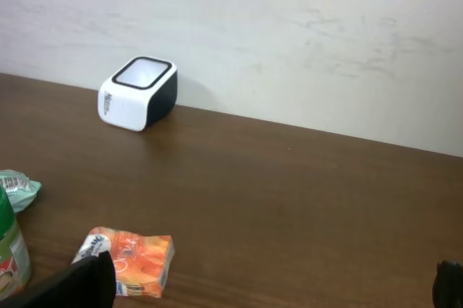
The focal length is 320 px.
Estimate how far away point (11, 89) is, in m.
0.59
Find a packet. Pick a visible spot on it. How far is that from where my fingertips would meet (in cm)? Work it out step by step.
Where the fingertips would meet: at (265, 277), depth ≈ 9.5 cm
Packet: at (142, 253), depth ≈ 27.6 cm
Forward = object depth − fingertip depth = 27.6 − 9.5 = 18.1 cm
Right of the fingertips ≈ -10.6 cm
Down from the fingertips ≈ 4.7 cm
Distance = √(forward² + right² + down²) = √(18.1² + (-10.6)² + 4.7²) = 21.5 cm
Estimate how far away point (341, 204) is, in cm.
42.5
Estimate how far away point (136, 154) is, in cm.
46.1
